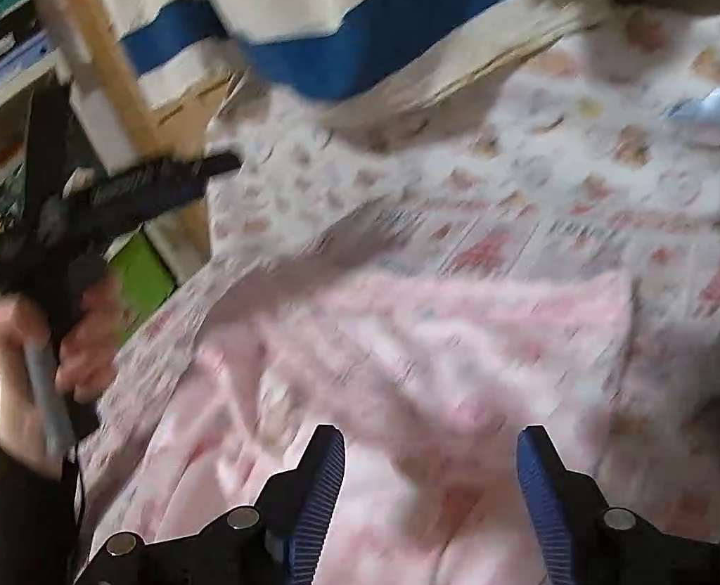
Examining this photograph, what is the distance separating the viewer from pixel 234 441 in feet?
0.82

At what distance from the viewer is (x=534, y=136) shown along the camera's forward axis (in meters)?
0.32

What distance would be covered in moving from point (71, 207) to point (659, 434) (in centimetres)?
30.8

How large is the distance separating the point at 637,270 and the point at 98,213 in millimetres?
313

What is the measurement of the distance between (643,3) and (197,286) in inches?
20.67

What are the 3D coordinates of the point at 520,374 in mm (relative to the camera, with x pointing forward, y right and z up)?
(213, 84, -43)

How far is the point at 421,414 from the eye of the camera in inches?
8.66

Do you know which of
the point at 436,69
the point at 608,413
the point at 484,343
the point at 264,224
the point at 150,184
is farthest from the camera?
the point at 264,224

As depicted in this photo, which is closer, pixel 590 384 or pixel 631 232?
pixel 590 384

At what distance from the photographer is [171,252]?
1304mm

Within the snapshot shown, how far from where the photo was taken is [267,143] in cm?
55.8

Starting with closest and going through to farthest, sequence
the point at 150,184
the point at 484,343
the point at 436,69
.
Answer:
1. the point at 150,184
2. the point at 484,343
3. the point at 436,69

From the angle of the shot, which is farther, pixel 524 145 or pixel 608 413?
pixel 524 145

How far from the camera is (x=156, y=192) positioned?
0.22 meters

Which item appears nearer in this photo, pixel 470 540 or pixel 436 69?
pixel 470 540

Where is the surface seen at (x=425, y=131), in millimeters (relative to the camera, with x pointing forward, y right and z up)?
(390, 58, 155)

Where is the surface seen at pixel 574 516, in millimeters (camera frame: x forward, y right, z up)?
(71, 42, -45)

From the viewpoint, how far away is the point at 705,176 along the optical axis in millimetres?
238

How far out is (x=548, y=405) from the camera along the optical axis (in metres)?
0.19

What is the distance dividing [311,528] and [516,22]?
318 mm

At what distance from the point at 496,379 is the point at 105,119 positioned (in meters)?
1.37

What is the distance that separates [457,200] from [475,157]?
0.04 m

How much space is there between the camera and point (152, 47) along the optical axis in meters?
0.43
